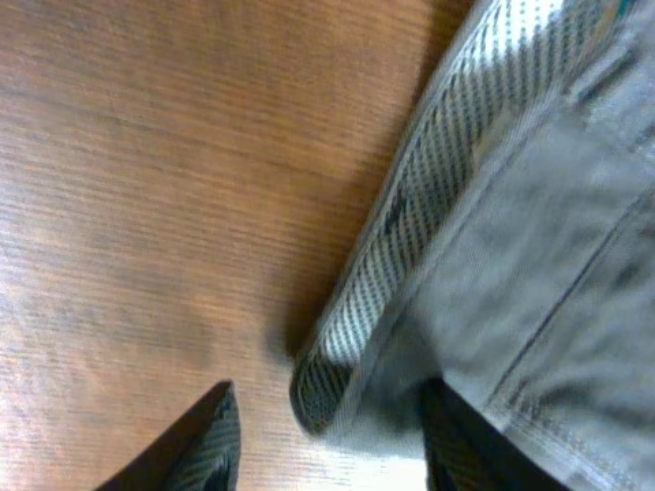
From the viewpoint of this photo, pixel 450,438 is 7 centimetres away.
In the real scene, pixel 250,112 and pixel 483,183 are separated by 5 centimetres, point to point.
From the viewpoint of this photo, pixel 478,338 is 10 centimetres away.
From the lens, pixel 607,168 is about 9 centimetres away.
From the lens, pixel 272,270 is about 10 centimetres away.
Of pixel 250,112 and pixel 576,378, the one sitting further away is pixel 576,378.
By my estimate, pixel 483,183 is 9 centimetres from the camera.
